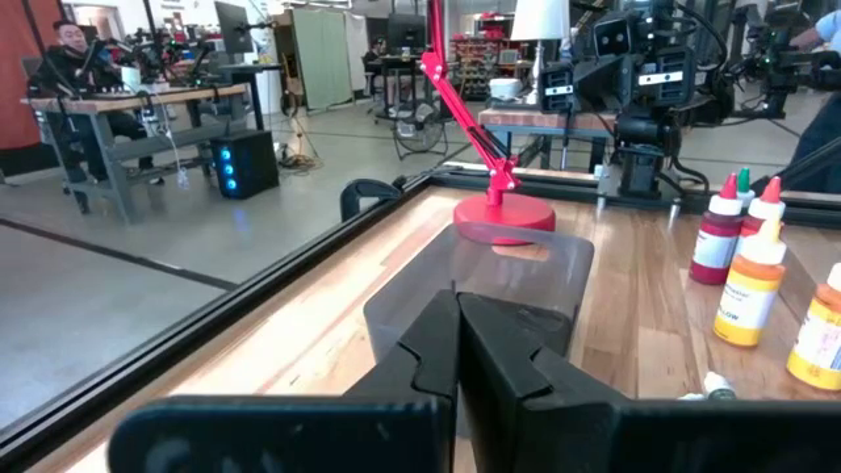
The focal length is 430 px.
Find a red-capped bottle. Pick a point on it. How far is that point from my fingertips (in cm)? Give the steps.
Where the fingertips would meet: pixel (462, 314), depth ≈ 11.0 cm
Red-capped bottle: pixel (719, 230), depth ≈ 44.0 cm
Forward = object depth - fingertip depth = 44.0 - 11.0 = 33.0 cm
Right of the fingertips ≈ 29.9 cm
Down from the fingertips ≈ -2.9 cm
Straight-line distance = √(forward² + right² + down²) = √(33.0² + 29.9² + (-2.9)²) = 44.6 cm
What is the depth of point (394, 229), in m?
0.638
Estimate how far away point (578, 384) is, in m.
0.062
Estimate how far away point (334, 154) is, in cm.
507.3
